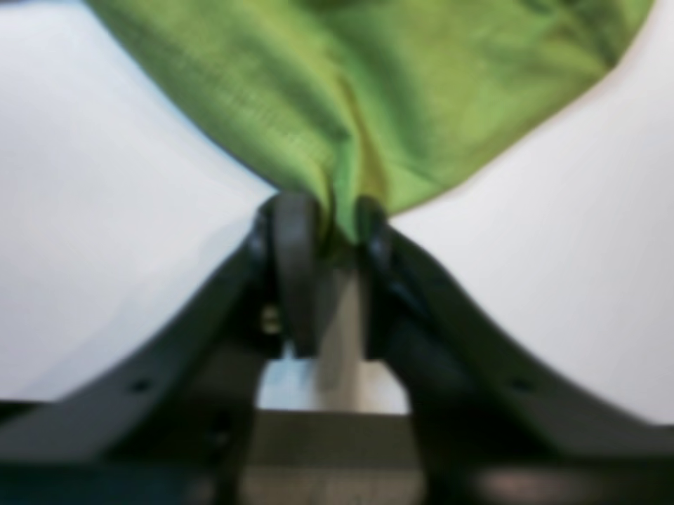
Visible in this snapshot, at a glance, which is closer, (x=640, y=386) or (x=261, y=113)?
(x=261, y=113)

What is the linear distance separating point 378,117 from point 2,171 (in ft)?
0.322

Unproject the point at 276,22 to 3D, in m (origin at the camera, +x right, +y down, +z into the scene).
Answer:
(-0.015, -0.056, 0.094)

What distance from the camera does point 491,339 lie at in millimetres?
64

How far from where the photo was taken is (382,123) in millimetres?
100

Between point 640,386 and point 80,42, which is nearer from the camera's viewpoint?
point 80,42

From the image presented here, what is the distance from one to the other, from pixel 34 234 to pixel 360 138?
0.089 metres

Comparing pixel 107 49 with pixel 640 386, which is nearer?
pixel 107 49

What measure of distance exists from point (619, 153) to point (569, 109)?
0.020m

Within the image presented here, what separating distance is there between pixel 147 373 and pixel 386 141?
0.076 meters

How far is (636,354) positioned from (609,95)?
0.261ft

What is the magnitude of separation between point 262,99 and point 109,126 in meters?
0.041

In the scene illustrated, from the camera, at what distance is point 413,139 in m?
0.100

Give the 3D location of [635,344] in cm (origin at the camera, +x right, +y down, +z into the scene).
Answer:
(9.3, 2.9, 12.0)

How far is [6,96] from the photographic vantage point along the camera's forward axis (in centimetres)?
9.6

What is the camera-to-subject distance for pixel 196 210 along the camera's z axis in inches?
4.05

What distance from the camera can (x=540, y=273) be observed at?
4.50 inches

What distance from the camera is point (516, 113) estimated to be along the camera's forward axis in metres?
0.101

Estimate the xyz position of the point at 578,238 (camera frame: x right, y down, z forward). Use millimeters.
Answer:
(72, -4, 115)

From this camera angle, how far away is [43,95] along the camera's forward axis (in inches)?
3.81

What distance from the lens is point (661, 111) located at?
113 mm
